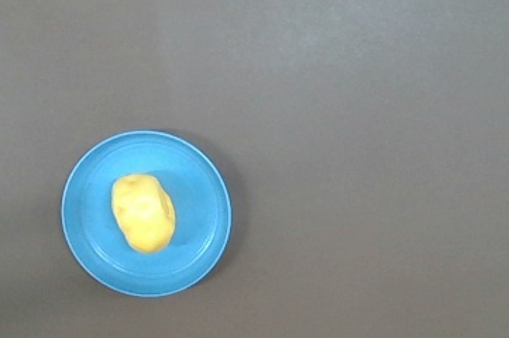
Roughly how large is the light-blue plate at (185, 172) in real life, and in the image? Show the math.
Real size ≈ 19.6 cm
Edge pixels: (62, 214), (230, 214)
Size in pixels = 230 - 62 = 168 px
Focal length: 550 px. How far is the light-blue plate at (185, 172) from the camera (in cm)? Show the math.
Distance = focal length * real size / size in pixels = 550 * 19.6 / 168 = 64.2 cm
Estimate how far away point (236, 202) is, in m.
0.648
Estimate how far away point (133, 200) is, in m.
0.587
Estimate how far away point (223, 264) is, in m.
0.659
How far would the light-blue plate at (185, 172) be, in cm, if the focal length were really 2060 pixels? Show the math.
Distance = focal length * real size / size in pixels = 2060 * 19.6 / 168 = 240.3 cm
